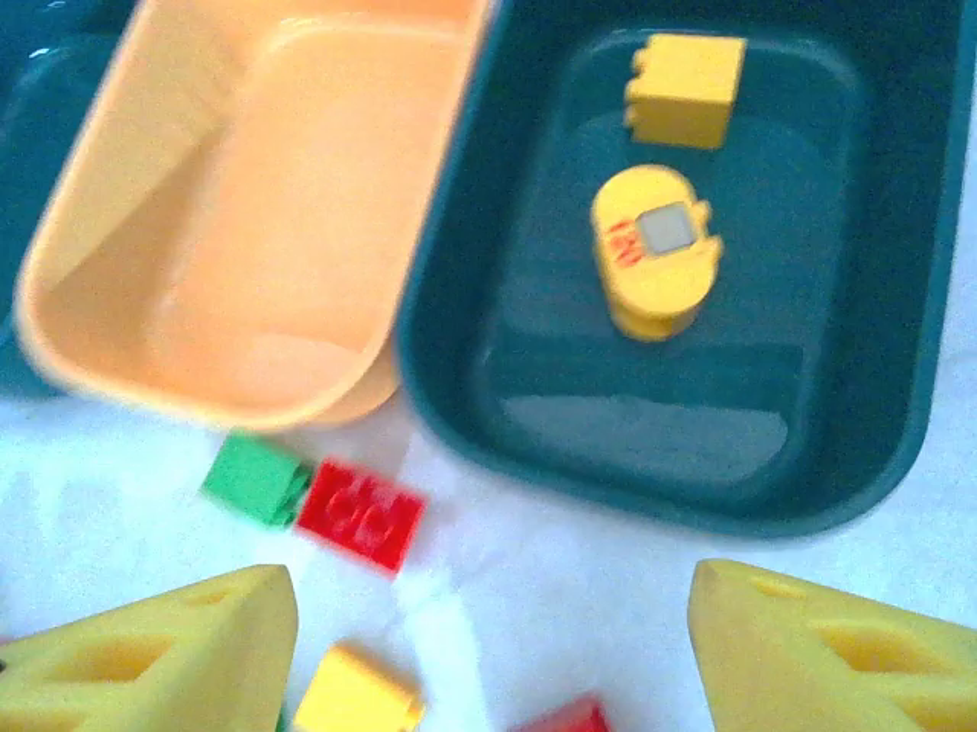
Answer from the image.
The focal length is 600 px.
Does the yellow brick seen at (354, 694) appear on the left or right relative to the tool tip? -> left
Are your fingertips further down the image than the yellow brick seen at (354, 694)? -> no
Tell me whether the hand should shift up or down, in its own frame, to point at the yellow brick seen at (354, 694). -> down
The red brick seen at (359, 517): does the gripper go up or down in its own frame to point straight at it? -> down
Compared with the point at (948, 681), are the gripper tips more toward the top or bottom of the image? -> top
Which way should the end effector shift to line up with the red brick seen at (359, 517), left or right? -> left
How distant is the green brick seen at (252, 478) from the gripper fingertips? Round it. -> 0.19 m
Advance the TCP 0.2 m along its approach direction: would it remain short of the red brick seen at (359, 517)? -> no
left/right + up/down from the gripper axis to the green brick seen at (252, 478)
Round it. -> 0.10 m to the left; 0.08 m down
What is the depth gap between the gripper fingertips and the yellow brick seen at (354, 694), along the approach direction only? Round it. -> 0.08 m
